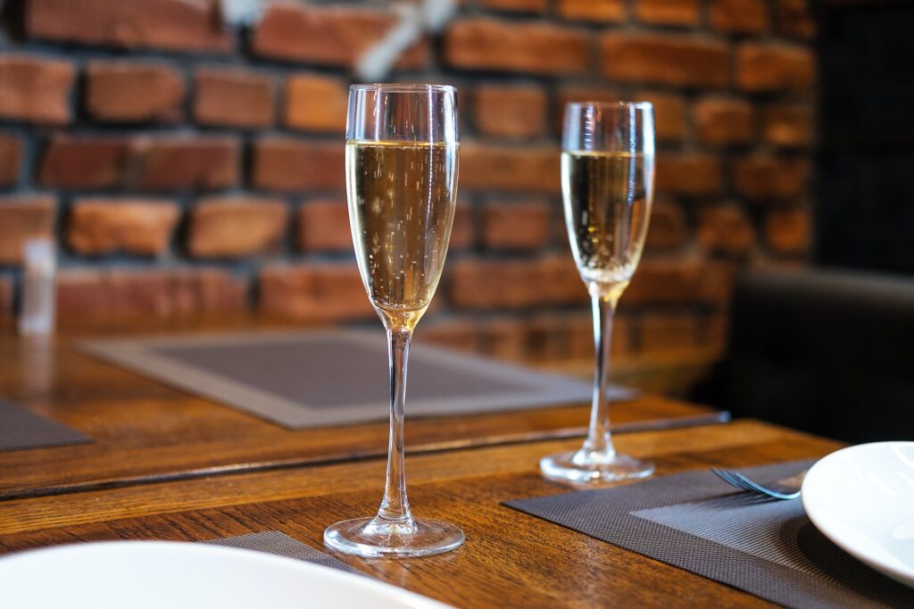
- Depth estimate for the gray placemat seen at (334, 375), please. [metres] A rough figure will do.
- 1.29m, roughly.
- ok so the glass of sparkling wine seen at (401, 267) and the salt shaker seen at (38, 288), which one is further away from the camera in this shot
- The salt shaker sits farther back.
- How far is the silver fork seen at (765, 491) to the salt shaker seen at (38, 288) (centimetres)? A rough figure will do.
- 79cm or so.
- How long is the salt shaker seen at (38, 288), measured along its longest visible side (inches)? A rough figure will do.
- Looks like 3in.
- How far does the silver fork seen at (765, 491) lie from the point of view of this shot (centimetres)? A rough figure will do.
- I'd estimate 95cm.
